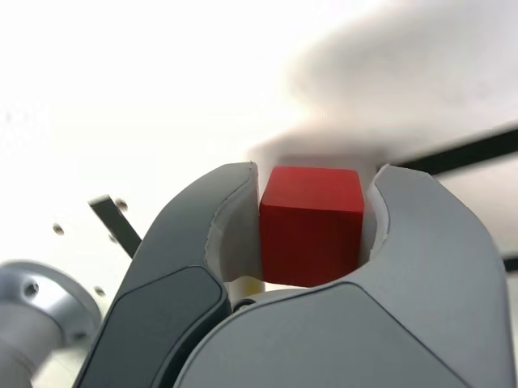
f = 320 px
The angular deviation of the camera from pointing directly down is 30 deg.
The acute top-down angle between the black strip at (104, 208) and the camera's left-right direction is 65 deg.
